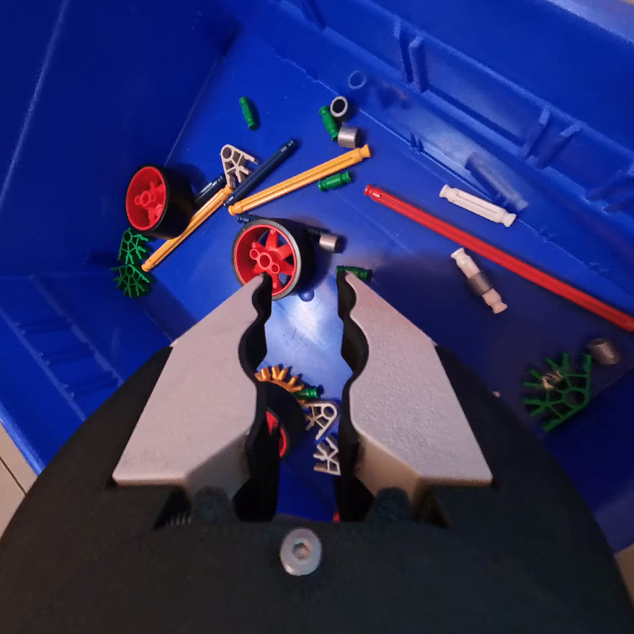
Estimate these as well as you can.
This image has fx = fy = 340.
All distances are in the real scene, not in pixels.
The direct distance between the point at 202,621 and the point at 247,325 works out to 7 cm.
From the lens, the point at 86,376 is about 18 cm away.
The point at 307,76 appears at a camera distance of 18 cm.
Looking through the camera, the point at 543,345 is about 16 cm away.
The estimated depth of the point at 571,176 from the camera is 10 cm.
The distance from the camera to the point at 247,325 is 10 cm.
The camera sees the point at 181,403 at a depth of 8 cm.
